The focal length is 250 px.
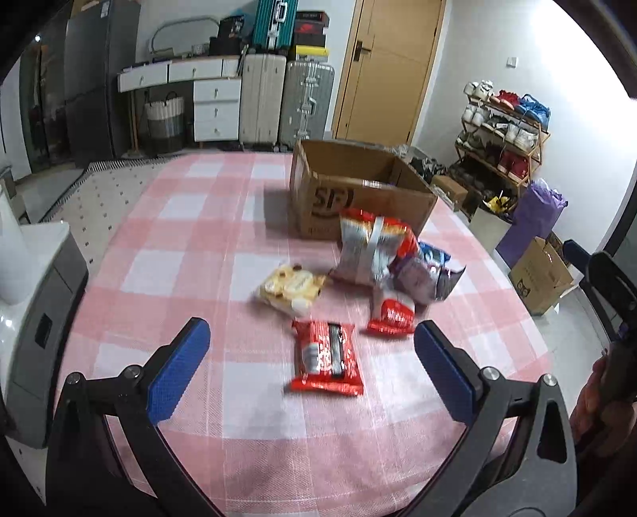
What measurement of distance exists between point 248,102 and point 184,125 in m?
0.588

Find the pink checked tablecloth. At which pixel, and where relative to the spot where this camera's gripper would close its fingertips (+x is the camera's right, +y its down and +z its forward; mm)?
(191,247), offset (-182, -38, 208)

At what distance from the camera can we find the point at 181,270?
0.993ft

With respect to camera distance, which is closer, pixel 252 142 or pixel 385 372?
pixel 385 372

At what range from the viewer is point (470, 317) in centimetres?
33.0

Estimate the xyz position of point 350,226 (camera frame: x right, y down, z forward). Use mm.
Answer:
(44, -27, 290)

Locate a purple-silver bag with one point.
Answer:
[426, 275]

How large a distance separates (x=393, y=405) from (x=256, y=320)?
18.5 centimetres

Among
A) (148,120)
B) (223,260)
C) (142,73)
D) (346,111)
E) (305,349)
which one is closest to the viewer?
(305,349)

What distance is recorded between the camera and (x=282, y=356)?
0.805 ft

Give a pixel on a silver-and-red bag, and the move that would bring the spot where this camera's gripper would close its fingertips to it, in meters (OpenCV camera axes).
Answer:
(368, 247), offset (0.065, -0.037, 0.150)

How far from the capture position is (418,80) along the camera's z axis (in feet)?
6.511

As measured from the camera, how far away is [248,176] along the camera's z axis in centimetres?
52.6

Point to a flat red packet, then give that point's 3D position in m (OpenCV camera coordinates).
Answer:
(327, 358), at (0.014, 0.112, 0.236)

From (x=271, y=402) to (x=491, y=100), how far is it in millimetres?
2084

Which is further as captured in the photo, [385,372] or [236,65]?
[236,65]

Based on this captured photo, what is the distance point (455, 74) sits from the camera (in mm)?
1672

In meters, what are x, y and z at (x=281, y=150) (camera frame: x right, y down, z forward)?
(-0.256, -0.797, 1.861)

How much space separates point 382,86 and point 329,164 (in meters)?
2.251

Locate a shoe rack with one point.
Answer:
(506, 131)

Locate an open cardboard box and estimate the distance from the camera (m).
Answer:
(358,191), 0.334 m

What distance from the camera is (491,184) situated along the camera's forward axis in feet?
4.834

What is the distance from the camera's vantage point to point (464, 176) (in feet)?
5.272
